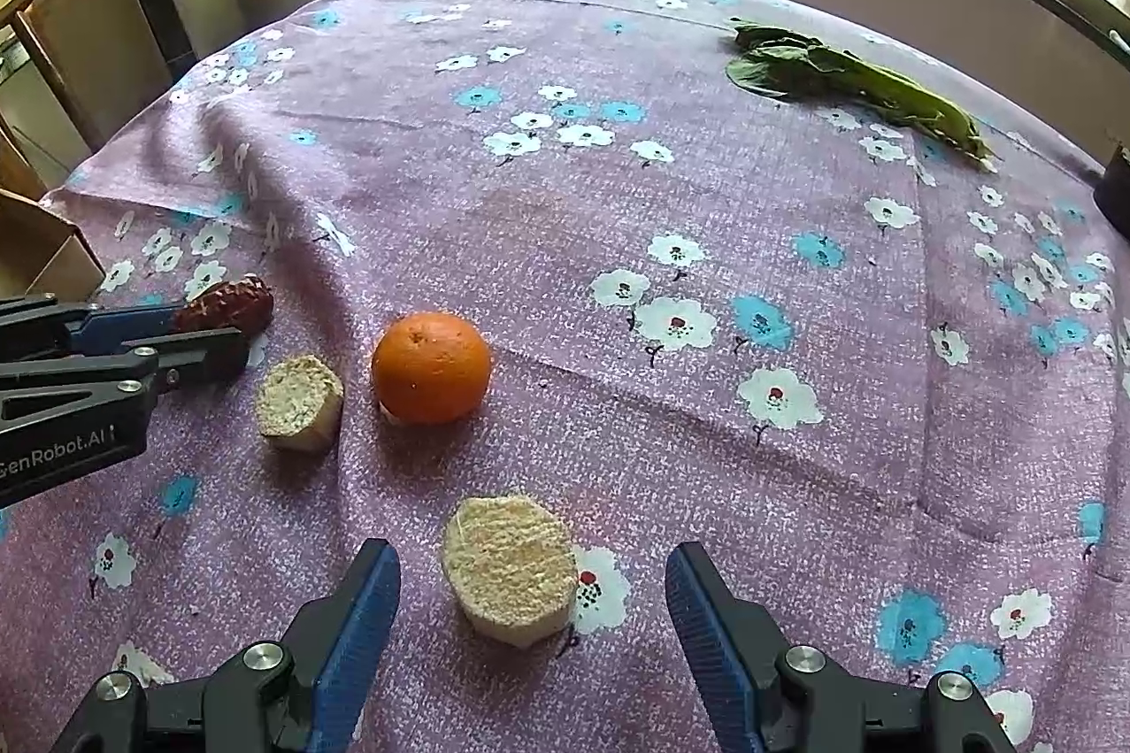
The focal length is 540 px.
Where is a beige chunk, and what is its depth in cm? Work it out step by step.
Pixel: (511, 565)
Edge pixels: (446, 575), (576, 569)
Span in the image = sqrt((576 - 446)^2 + (575 - 569)^2) = 130 px
Actual span: about 2.9 cm
Distance from the camera = focal length * actual span / span in the image = 540 * 2.9 / 130 = 12.0 cm
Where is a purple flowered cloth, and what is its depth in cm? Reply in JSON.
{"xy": [943, 422], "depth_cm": 14.8}
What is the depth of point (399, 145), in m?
0.246
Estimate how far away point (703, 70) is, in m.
0.276
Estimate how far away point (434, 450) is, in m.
0.159
